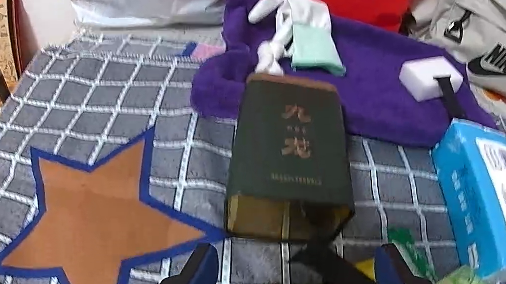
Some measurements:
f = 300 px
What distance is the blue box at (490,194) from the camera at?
~22.7 centimetres.
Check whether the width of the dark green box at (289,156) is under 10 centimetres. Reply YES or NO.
YES.
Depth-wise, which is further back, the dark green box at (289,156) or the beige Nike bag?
The beige Nike bag.
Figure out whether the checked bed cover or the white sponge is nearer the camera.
The checked bed cover.
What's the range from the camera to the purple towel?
~36.7 centimetres.
